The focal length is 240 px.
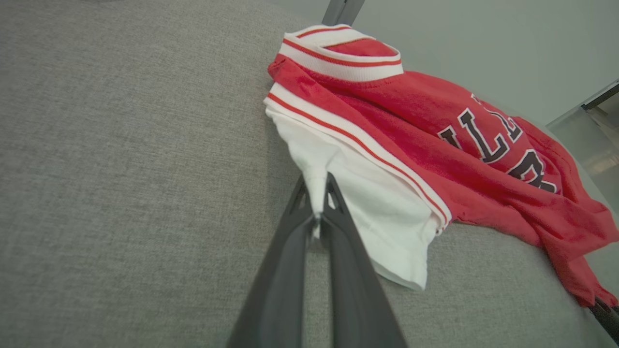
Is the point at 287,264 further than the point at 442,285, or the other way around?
the point at 442,285

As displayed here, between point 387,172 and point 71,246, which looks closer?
point 71,246

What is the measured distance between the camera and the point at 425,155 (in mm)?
194

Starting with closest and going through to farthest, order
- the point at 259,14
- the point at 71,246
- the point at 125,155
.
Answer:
the point at 71,246
the point at 125,155
the point at 259,14

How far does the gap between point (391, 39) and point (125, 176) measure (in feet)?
2.264

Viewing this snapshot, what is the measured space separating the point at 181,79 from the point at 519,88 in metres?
1.031

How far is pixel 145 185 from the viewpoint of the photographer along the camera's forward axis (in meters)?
0.120

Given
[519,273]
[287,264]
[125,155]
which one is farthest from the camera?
[519,273]

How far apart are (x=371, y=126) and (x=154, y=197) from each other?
148 millimetres

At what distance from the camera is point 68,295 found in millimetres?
90

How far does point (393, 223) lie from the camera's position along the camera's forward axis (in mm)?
153

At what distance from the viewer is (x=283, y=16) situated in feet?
0.911

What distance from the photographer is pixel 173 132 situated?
140 mm

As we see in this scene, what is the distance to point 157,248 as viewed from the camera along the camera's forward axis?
0.109 meters

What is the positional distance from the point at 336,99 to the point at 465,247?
0.153m

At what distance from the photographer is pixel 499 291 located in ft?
0.570

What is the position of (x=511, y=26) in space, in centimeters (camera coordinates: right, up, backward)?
(54.1, 37.9, -60.2)

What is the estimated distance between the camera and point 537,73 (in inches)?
28.51

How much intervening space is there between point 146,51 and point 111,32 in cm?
3.0

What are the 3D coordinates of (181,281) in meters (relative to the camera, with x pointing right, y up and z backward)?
(-0.059, -0.053, -0.107)

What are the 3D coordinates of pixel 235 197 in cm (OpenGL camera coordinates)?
(-4.3, -1.7, -13.4)

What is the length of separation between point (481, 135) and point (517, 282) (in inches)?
4.92
